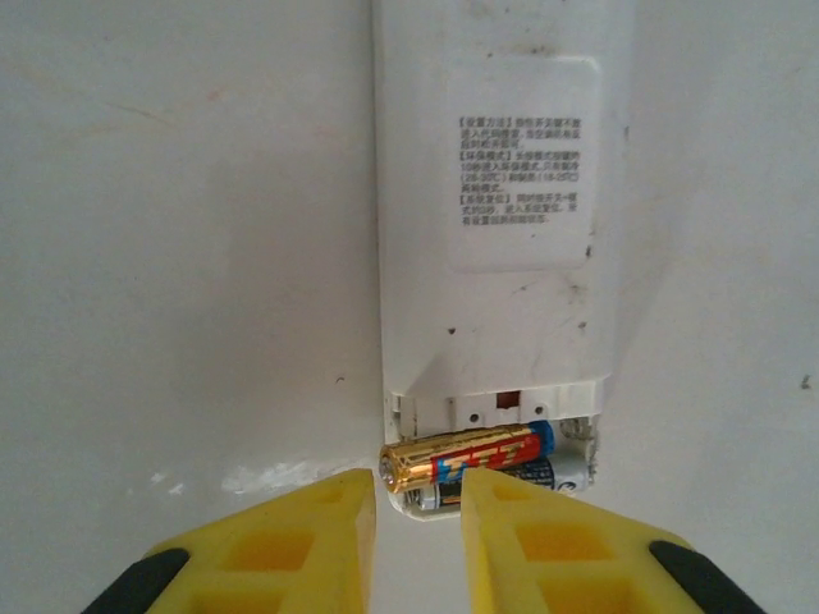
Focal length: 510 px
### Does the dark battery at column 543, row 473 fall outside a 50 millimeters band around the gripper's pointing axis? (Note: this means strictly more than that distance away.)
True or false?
False.

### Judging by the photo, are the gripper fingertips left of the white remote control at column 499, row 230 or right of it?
Left.

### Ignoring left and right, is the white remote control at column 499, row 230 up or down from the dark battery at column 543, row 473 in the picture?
Up.

